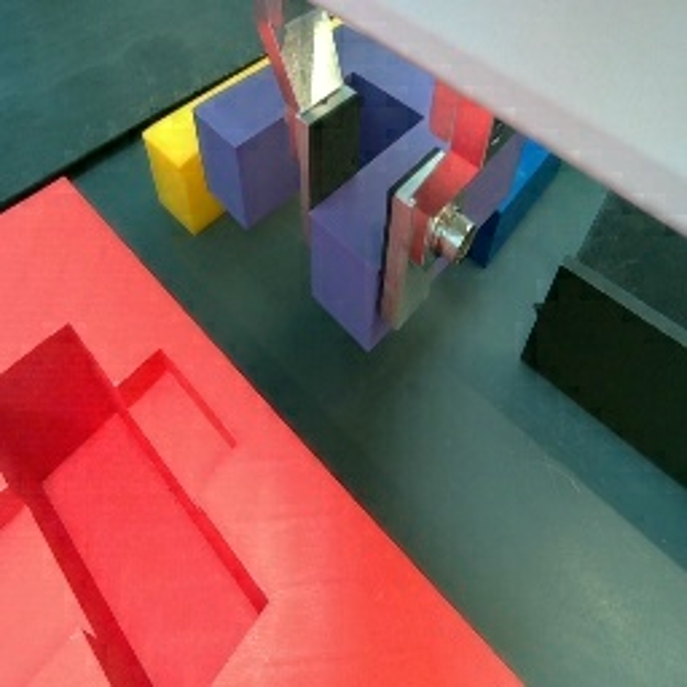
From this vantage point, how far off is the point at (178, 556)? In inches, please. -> 6.1 in
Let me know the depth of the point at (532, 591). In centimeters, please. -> 15.8 cm
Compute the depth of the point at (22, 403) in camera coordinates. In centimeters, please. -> 14.6 cm
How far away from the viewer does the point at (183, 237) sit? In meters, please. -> 0.251 m
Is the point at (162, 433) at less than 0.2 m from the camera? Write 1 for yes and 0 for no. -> 1
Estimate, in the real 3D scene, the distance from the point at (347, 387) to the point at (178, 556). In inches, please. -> 3.6 in
